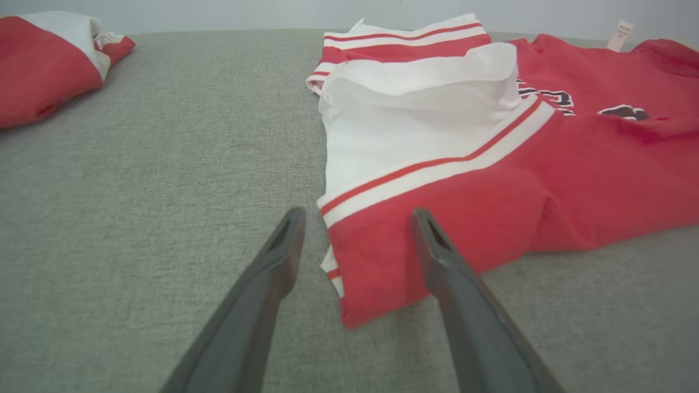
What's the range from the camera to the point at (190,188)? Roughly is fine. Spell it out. Fourteen centimetres.
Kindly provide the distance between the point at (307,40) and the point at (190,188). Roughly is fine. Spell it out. Twenty-one centimetres.
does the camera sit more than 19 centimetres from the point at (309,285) No.
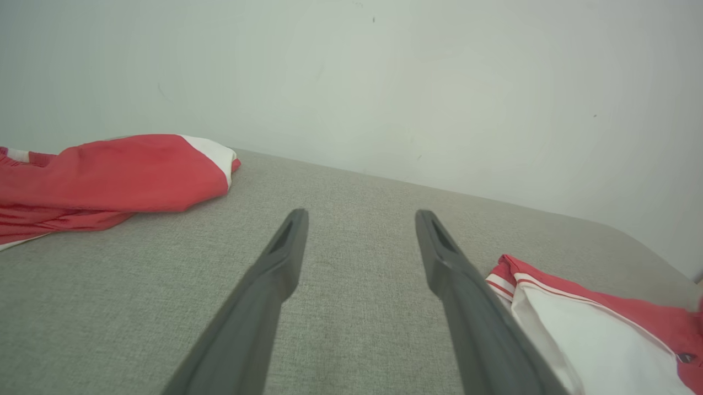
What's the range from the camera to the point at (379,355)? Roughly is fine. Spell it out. Twenty centimetres.
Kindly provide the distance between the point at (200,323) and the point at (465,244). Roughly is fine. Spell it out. Twenty-nine centimetres.
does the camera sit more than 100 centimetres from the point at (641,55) No.
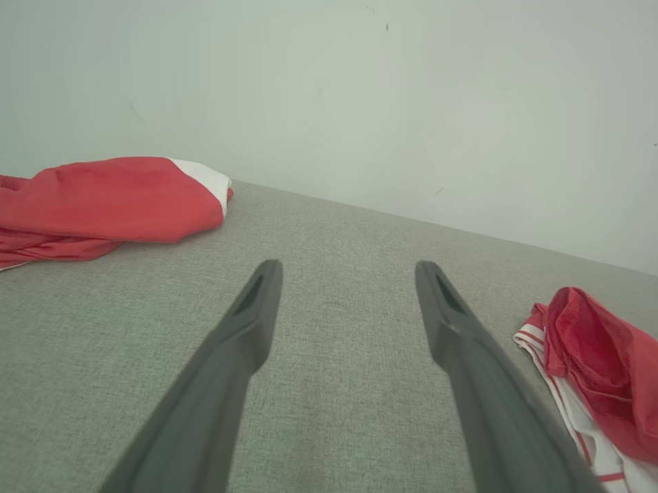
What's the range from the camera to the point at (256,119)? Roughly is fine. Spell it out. Sixty centimetres.
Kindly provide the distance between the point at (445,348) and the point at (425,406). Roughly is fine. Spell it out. Sixteen centimetres.
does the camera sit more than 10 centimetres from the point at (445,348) No.
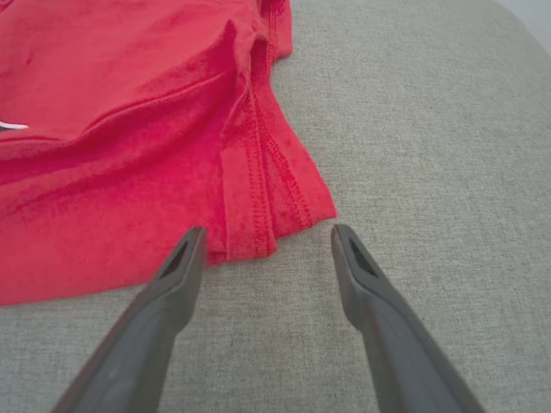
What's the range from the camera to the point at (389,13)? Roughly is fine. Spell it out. Twenty-six centimetres.
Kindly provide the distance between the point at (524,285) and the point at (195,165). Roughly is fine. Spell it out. Seventeen centimetres.
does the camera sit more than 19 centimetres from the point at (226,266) No.
